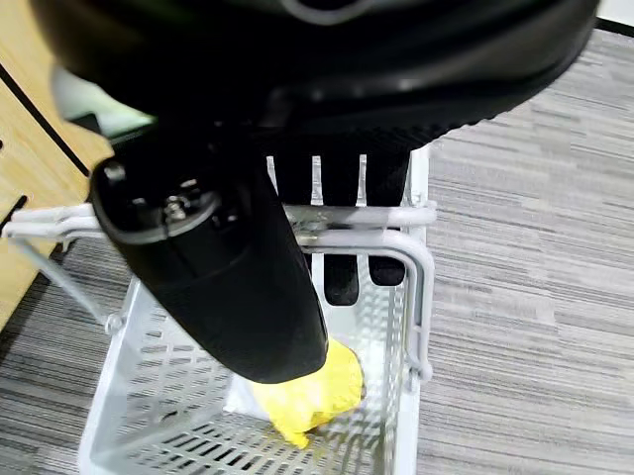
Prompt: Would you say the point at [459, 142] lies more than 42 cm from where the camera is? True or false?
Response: true

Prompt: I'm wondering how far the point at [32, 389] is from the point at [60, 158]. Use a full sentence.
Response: In the real scene, the point at [60, 158] and the point at [32, 389] are separated by 44.1 cm, point to point.

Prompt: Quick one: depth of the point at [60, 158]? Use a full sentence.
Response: In camera coordinates, the point at [60, 158] has a depth of 58.0 cm.

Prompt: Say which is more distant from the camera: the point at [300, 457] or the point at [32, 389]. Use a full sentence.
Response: Of the point at [300, 457] and the point at [32, 389], the one farther from the camera is the point at [32, 389].

